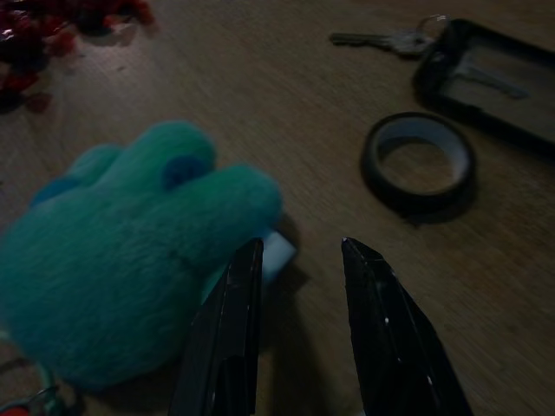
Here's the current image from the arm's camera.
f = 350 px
Which sits further from the lens, the point at x=251, y=43 or the point at x=297, y=361?
The point at x=251, y=43
is the point at x=403, y=237 behind the point at x=76, y=105 depth-wise
Answer yes or no.
No
camera to the point at x=421, y=90 distance pls
Approx. 173 mm
Length of the straight line joining the point at x=76, y=105 and the point at x=421, y=90?
Approx. 178 mm
Work out how far the point at x=116, y=397 is from the camera's viewpoint.
Approx. 118 mm
Check whether the distance from the camera to the point at x=250, y=53 exceeds 300 mm. Answer yes or no.
No
